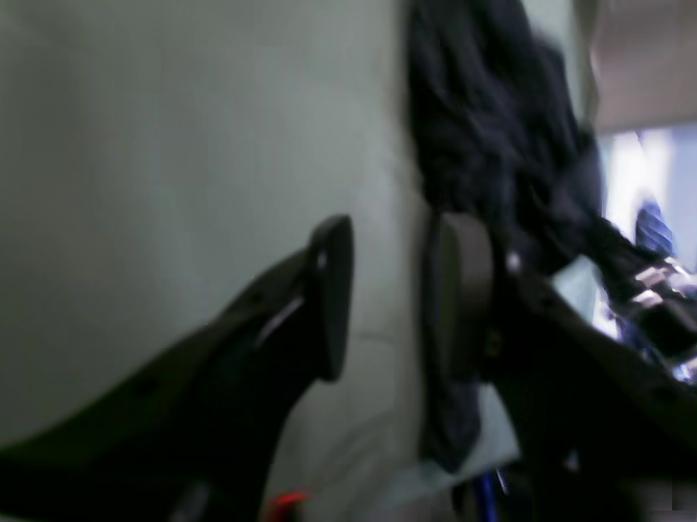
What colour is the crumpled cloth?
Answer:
The crumpled cloth is black or very dark.
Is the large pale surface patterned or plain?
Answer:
Mostly plain, with faint creases
Depth-wise, pixel <292, 443> or the spot at <488, 130>: which comes first? Answer in JSON.
Answer:
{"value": "pixel <292, 443>"}
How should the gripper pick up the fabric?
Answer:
Pinch a raised fold and lift gently
